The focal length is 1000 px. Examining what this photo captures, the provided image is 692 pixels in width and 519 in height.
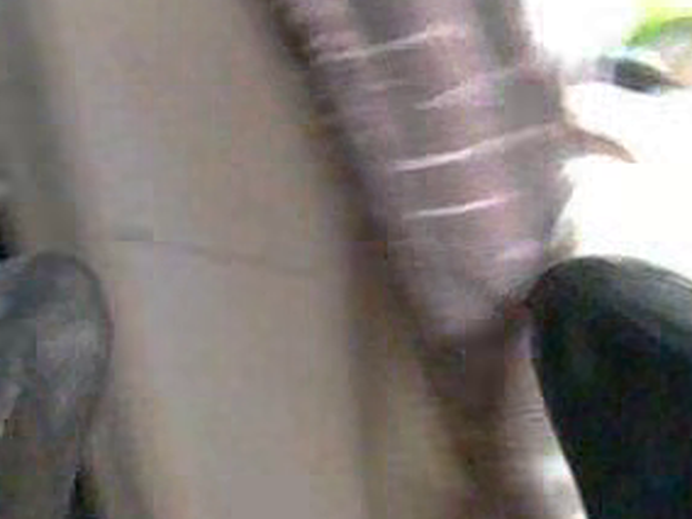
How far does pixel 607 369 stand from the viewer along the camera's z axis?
0.293 ft

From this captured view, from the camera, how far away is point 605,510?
3.57 inches

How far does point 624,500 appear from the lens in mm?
87

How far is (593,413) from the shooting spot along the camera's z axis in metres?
0.093

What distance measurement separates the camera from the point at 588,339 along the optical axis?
3.66 inches

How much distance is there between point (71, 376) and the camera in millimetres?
84
